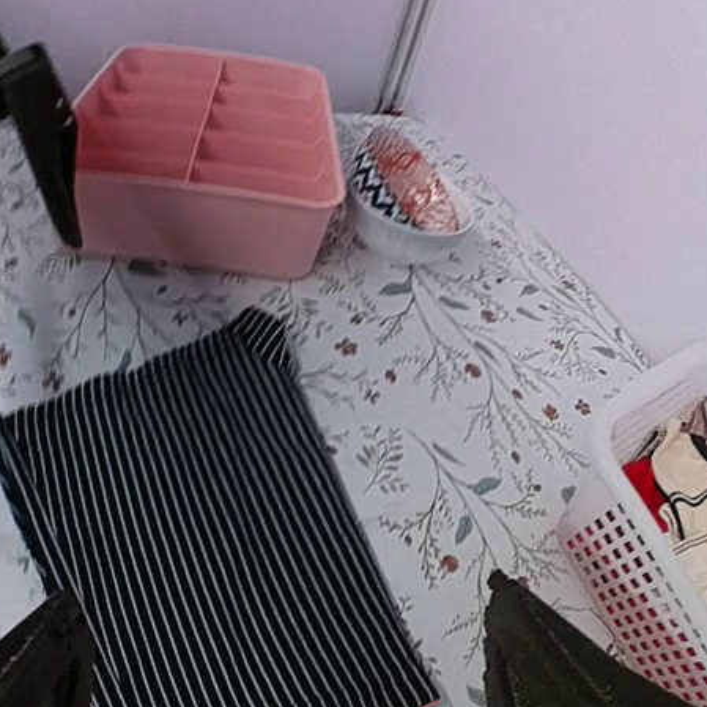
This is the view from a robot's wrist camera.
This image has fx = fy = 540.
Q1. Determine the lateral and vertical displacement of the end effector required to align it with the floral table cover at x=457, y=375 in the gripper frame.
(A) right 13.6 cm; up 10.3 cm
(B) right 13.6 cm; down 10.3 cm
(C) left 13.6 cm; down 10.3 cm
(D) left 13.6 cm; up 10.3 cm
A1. (B)

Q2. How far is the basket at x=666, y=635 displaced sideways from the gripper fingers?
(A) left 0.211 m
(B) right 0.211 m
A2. (B)

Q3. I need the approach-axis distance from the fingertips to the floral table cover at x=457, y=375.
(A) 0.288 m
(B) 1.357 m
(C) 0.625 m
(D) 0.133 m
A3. (A)

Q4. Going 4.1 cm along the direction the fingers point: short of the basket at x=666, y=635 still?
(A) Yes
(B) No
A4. (A)

